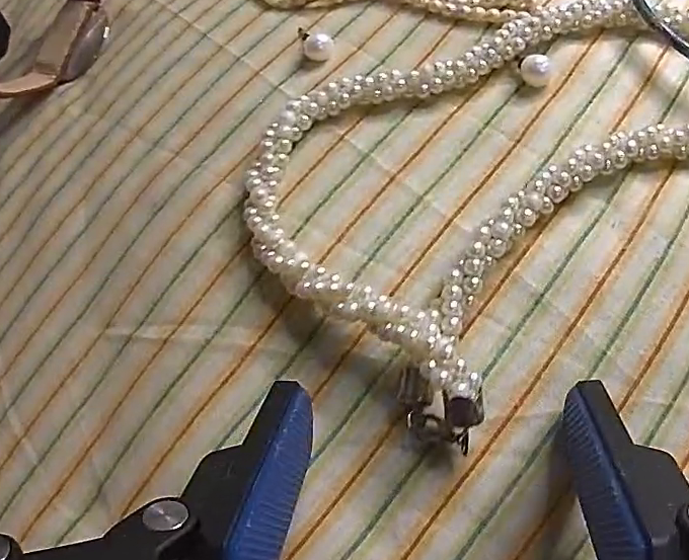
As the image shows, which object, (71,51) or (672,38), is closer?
(672,38)

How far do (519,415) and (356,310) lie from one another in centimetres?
4.1

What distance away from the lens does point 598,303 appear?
12.8cm

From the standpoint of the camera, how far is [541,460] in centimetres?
11.9

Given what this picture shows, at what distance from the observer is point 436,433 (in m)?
0.124

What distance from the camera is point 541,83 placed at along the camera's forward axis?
15.0 cm

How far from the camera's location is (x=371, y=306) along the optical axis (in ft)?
0.431

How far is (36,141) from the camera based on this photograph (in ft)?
0.607

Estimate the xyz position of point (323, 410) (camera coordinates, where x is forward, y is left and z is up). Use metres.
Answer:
(0.133, 0.005, -0.028)

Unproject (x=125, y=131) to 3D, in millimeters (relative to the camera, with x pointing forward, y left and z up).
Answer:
(176, 67, 43)

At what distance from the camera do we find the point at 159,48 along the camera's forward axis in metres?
0.187

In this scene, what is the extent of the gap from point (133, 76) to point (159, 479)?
0.402 feet

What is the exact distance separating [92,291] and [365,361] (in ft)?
0.252

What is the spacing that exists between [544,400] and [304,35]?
0.120 m

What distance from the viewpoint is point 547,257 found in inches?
5.28

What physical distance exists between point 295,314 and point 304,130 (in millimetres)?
50

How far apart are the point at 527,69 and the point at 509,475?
0.100 metres

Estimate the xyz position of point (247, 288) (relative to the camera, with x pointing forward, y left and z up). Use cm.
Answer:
(14.7, 2.3, -0.2)

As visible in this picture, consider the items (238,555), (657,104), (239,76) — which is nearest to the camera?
(238,555)

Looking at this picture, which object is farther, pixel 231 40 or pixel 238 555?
pixel 231 40

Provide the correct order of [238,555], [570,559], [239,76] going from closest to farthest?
[238,555], [570,559], [239,76]

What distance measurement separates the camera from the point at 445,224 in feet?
0.467
